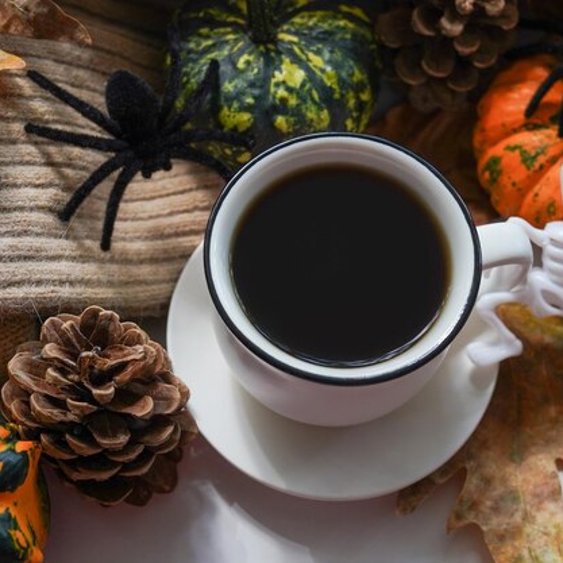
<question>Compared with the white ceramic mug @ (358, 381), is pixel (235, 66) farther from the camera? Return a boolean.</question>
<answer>true</answer>
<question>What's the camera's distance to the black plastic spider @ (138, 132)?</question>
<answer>59.3 cm</answer>
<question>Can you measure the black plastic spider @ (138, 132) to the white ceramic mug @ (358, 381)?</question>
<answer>14.3 cm</answer>
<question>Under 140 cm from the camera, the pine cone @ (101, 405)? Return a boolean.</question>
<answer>true</answer>
